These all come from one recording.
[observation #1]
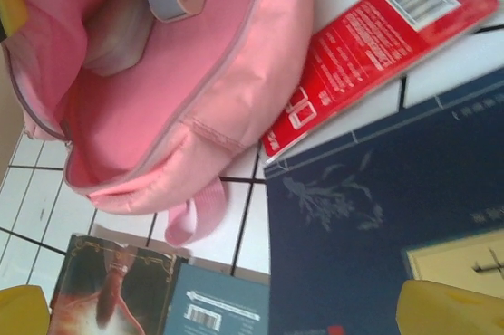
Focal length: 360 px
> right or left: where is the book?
Right.
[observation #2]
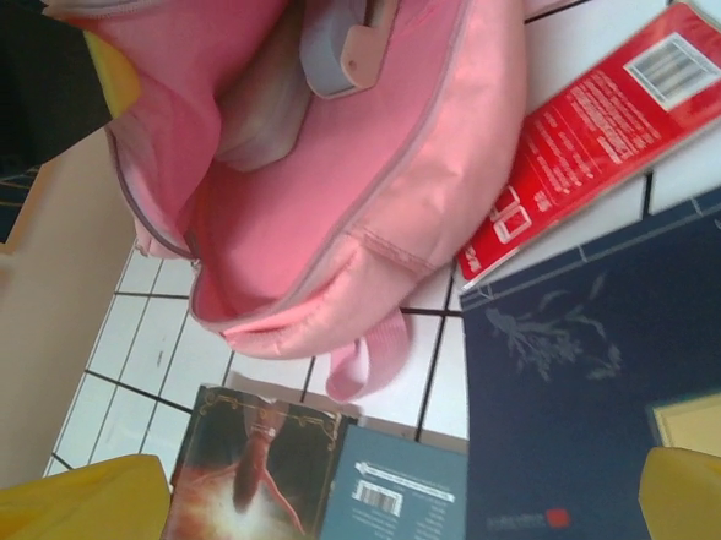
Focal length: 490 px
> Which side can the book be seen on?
Right.
